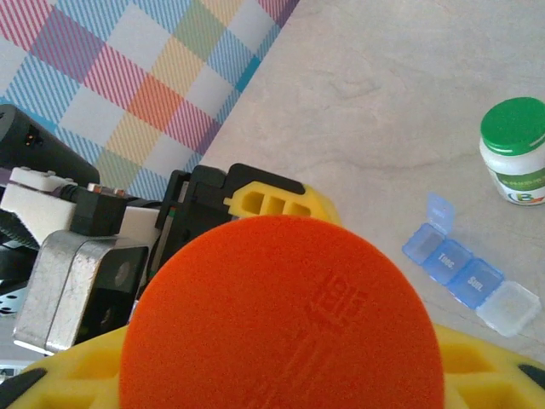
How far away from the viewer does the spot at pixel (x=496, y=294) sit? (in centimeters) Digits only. 27.5
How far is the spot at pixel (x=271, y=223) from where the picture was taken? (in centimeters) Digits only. 6.0
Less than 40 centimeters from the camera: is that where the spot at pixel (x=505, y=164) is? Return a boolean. true
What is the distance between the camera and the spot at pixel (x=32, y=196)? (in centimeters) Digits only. 12.6
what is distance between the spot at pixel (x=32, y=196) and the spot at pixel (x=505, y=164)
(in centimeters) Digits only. 29.5
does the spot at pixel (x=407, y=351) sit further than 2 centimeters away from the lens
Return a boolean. true
